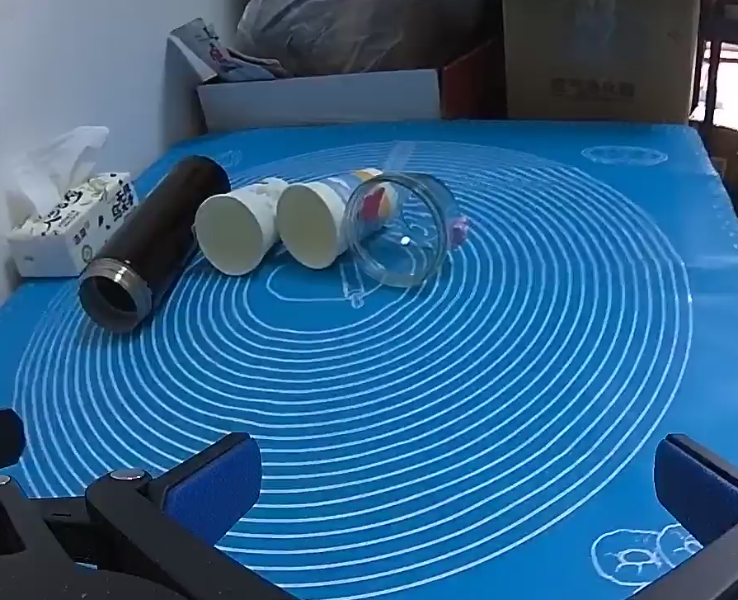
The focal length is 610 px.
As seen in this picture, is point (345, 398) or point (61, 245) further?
point (61, 245)

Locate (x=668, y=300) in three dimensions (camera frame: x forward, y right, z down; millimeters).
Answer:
(402, 211, 0)

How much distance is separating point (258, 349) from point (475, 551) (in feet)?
0.72

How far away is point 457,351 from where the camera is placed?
39.7 centimetres

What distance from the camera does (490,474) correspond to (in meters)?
0.31

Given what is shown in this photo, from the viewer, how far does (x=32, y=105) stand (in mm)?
587

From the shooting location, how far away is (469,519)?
0.958ft

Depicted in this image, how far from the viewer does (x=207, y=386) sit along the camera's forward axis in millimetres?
409

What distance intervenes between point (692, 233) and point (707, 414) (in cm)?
21.0

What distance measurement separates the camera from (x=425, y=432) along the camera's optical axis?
0.35 m

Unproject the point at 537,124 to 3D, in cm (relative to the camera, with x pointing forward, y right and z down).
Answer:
(69.7, 19.7, -21.1)

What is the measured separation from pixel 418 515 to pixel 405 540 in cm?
1.6

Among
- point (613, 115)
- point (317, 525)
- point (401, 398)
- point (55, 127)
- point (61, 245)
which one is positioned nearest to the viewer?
point (317, 525)

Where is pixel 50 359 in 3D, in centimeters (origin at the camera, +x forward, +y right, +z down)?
(46.4, -26.7, 4.8)

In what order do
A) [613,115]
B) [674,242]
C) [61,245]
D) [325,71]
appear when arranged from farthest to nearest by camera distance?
[325,71] → [613,115] → [61,245] → [674,242]

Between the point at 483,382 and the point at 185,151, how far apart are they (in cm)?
60.1

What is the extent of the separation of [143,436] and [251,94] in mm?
567

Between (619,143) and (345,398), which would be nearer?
(345,398)

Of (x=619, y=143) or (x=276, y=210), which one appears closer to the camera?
(x=276, y=210)

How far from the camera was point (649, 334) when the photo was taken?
37.6 centimetres

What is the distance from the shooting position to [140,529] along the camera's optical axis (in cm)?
7.7

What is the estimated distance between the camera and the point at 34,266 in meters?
0.57

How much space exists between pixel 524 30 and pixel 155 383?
599mm
